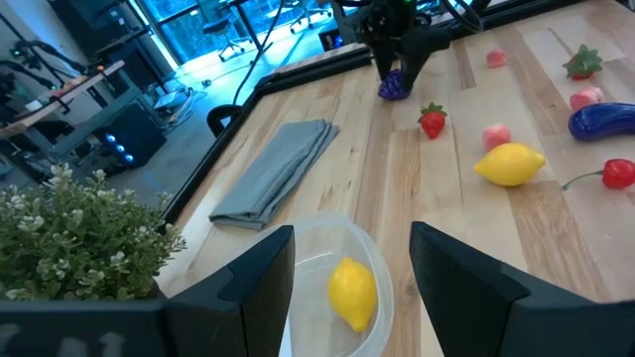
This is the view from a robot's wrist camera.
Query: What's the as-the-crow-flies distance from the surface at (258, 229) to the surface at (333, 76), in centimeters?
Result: 46.4 centimeters
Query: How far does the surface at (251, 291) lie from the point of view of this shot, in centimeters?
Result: 6.3 centimeters
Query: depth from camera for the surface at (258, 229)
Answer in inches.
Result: 17.2 inches
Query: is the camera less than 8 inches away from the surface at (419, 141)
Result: no
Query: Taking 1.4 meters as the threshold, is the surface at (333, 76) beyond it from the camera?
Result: no
